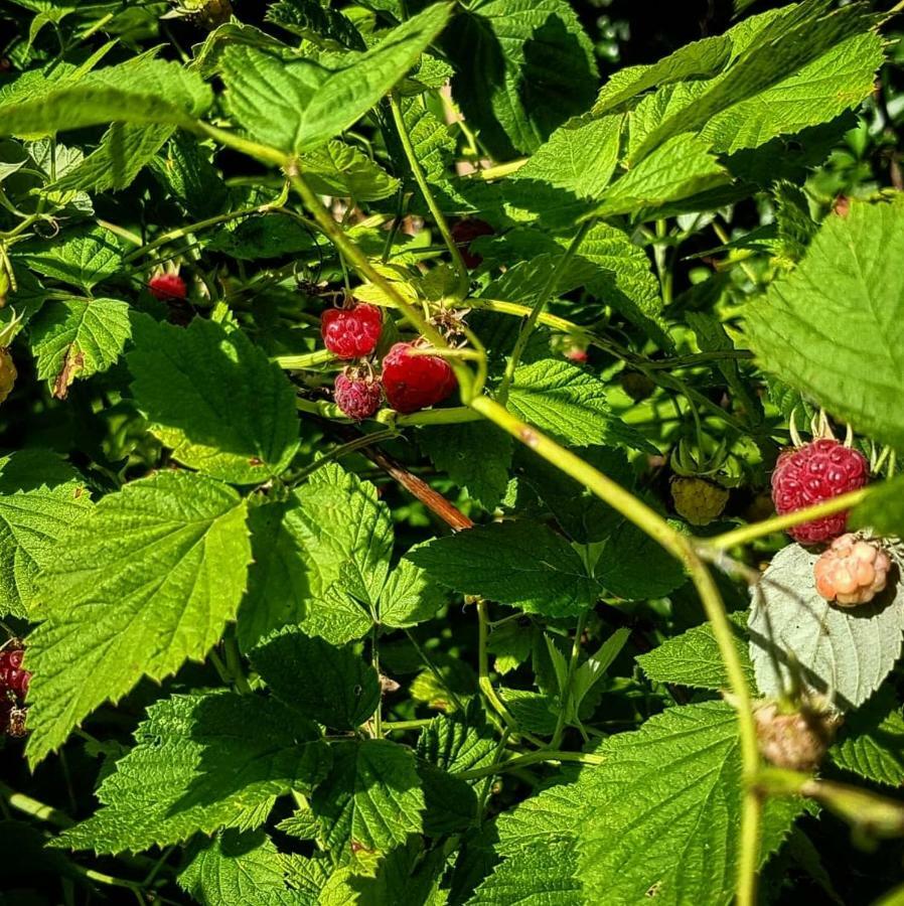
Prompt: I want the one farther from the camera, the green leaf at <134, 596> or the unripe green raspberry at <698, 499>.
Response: the unripe green raspberry

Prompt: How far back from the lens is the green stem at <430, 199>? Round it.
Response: ~35 centimeters

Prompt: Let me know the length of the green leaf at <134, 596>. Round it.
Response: ~6 centimeters

